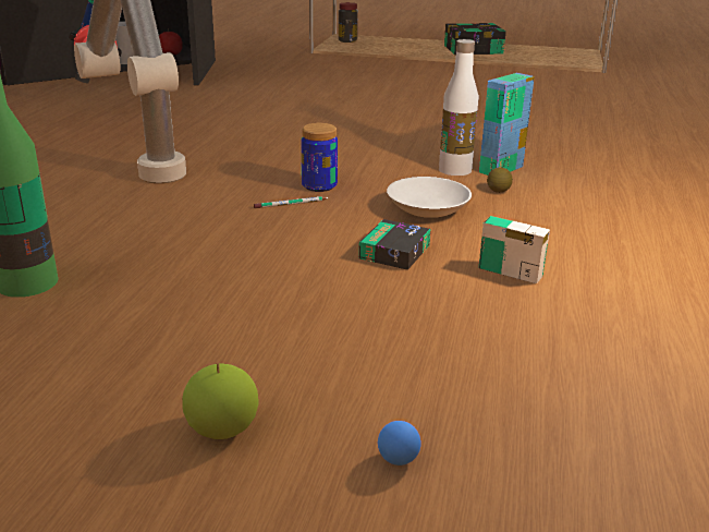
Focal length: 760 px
Q: How far is the jar at (x=319, y=157) from me, looking through this camera in metres? Answer in JSON.
A: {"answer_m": 1.26}
Q: does the bottle at (x=8, y=188) sit further than 0.5 metres away from the lens
Answer in JSON.
A: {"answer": true}
Q: What's farther from the viewpoint: the pen at (x=289, y=202) or the box at (x=513, y=249)? Answer in JSON.
A: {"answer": "pen"}
Q: What's the depth to the point at (x=486, y=261) in metres? Answer in JSON.
A: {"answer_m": 1.05}
